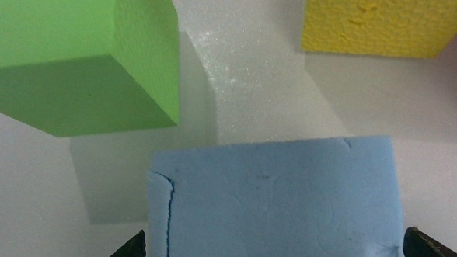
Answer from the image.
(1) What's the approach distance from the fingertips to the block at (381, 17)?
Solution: 5.9 centimetres.
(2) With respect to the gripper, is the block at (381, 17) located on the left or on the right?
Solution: Right.
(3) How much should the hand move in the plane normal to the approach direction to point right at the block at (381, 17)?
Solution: Right: 4.9 centimetres, up: 6.1 centimetres.
